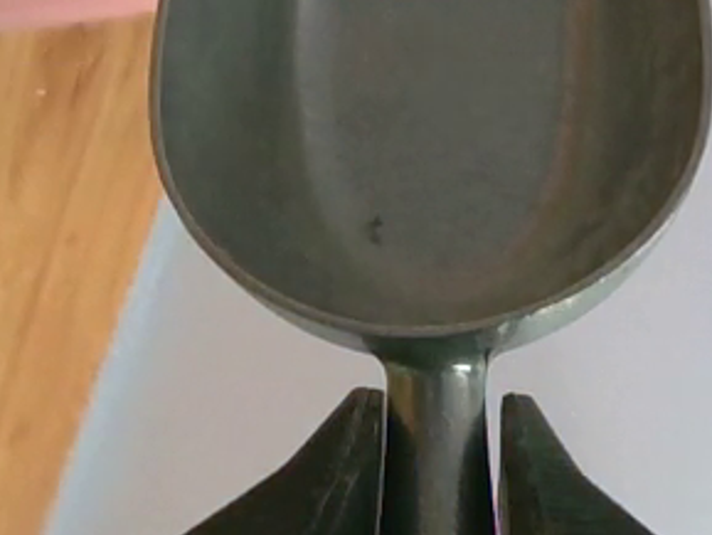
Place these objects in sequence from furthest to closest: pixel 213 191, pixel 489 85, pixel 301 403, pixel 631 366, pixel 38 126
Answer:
pixel 301 403, pixel 631 366, pixel 38 126, pixel 489 85, pixel 213 191

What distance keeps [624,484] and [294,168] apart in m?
0.542

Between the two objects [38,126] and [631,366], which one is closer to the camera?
[38,126]

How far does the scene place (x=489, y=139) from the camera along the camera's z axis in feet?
0.521

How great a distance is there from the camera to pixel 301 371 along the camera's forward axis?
693mm

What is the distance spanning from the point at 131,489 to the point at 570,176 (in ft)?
2.215

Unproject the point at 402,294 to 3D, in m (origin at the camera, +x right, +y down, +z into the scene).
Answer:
(0.007, 0.004, 0.146)

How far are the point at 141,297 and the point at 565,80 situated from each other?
582 mm

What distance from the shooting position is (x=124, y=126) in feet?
1.851

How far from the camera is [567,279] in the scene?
13.7 cm

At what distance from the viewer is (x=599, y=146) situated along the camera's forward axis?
0.495ft

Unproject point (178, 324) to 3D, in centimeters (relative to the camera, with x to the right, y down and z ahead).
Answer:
(-12.6, 4.1, 71.5)

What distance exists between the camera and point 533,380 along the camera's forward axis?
63.8cm

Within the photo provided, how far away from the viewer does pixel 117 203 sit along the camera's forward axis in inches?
23.86

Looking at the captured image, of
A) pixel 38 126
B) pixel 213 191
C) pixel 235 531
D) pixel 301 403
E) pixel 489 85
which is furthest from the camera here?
pixel 301 403

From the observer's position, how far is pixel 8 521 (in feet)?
2.321

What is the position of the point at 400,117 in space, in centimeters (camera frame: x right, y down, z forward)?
(0.8, -2.5, 16.2)

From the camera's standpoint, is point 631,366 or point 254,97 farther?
point 631,366

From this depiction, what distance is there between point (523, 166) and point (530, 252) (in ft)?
0.054

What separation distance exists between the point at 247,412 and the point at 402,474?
2.018 feet

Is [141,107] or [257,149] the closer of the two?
[257,149]

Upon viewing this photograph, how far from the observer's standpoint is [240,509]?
0.319 feet

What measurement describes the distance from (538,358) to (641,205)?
1.673 feet
